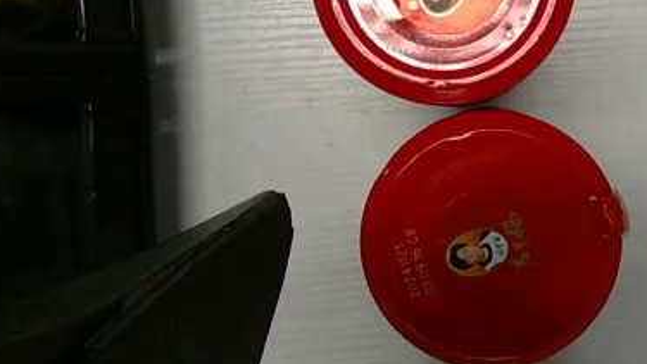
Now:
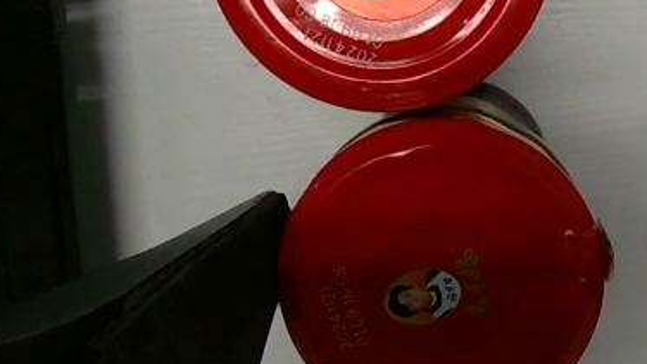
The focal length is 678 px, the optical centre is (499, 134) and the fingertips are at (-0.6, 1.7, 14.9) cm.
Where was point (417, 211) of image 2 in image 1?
[472, 182]
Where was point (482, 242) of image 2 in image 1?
[524, 207]
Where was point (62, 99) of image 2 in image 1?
[150, 129]
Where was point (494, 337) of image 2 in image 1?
[534, 286]
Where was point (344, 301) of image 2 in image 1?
[414, 256]
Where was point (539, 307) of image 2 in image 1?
[569, 260]
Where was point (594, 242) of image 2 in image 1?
[613, 205]
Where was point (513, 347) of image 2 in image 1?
[549, 294]
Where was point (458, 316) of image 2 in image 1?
[505, 268]
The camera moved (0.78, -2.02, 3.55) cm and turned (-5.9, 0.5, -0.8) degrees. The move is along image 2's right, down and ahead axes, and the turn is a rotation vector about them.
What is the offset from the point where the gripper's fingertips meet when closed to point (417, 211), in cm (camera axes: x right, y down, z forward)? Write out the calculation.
Same point in image 1: (472, 182)
Lens distortion: small
Without the rotation = (472, 182) rotated by (5.9, -0.5, 0.8) degrees = (466, 112)
Parallax in y = 112 − 211 = -99 px
Pixels from centre = 112 − 134 = -22 px
Depth = (focal length × move down − pixels from centre × move ahead) / parallax = (678 × (-2.02) − (-22) × 3.55) / (-99) = (-1369.56 − (-78.1)) / (-99) = -1291.46 / (-99) = 13.0 cm
Right of the camera = (x − centre x) × depth / focal length = (417 − 499) × 13.0 / 678 = -1.6 cm
Down from the camera = (y − centre y) × depth / focal length = (211 − 134) × 13.0 / 678 = 1.5 cm
Offset = (right, down, depth) − fingertips = (-1.6, 1.5, 13.0) − (-0.6, 1.7, 14.9) = (-1.0, -0.2, -1.9) cm
Between the fingers? maybe
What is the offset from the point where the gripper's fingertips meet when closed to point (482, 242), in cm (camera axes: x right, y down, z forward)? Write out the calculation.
Same point in image 1: (524, 207)
Lens distortion: small
Without the rotation = (524, 207) rotated by (5.9, -0.5, 0.8) degrees = (517, 137)
Parallax in y = 137 − 242 = -105 px
Pixels from centre = 137 − 134 = 3 px
Depth = (focal length × move down − pixels from centre × move ahead) / parallax = (678 × (-2.02) − 3 × 3.55) / (-105) = (-1369.56 − 10.65) / (-105) = -1380.21 / (-105) = 13.1 cm
Right of the camera = (x − centre x) × depth / focal length = (482 − 499) × 13.1 / 678 = -0.3 cm
Down from the camera = (y − centre y) × depth / focal length = (242 − 134) × 13.1 / 678 = 2.1 cm
Offset = (right, down, depth) − fingertips = (-0.3, 2.1, 13.1) − (-0.6, 1.7, 14.9) = (0.3, 0.4, -1.8) cm
Between the fingers? maybe
